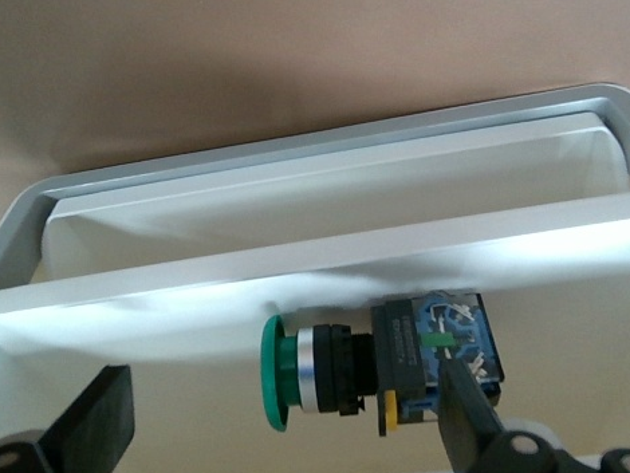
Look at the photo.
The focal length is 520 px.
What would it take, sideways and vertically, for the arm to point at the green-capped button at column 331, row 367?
right 1.3 centimetres, up 0.1 centimetres

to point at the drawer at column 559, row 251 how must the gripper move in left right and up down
right 8.5 centimetres, up 3.9 centimetres

